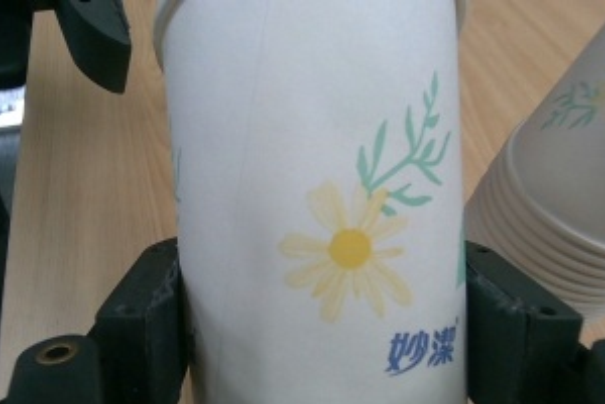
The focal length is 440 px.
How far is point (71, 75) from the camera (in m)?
0.340
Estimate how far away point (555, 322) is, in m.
0.068
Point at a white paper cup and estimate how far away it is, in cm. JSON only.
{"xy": [323, 231], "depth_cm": 6.9}
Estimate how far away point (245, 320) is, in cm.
7.3
